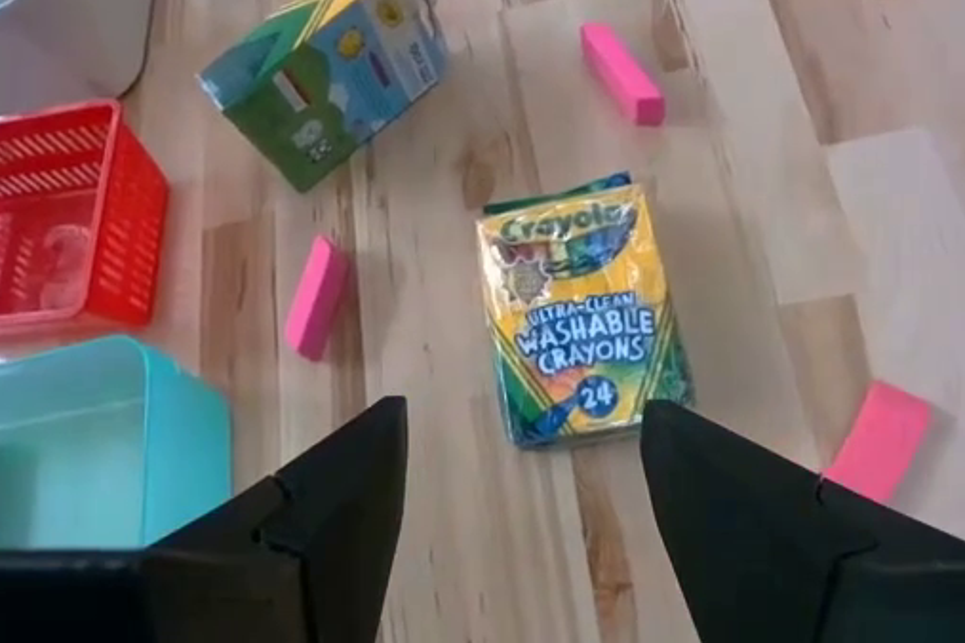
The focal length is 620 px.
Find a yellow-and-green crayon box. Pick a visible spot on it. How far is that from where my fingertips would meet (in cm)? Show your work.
Where the fingertips would meet: pixel (523, 436), depth ~ 11.0 cm
Yellow-and-green crayon box: pixel (583, 305), depth ~ 24.3 cm
Ahead = object depth - fingertip depth = 24.3 - 11.0 = 13.3 cm
Right of the fingertips ~ 3.6 cm
Down from the fingertips ~ -2.8 cm
Distance = sqrt(ahead**2 + right**2 + down**2) = sqrt(13.3**2 + 3.6**2 + (-2.8)**2) = 14.1 cm
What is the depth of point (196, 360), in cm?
31.1
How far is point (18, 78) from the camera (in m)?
0.341
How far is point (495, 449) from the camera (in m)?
0.265
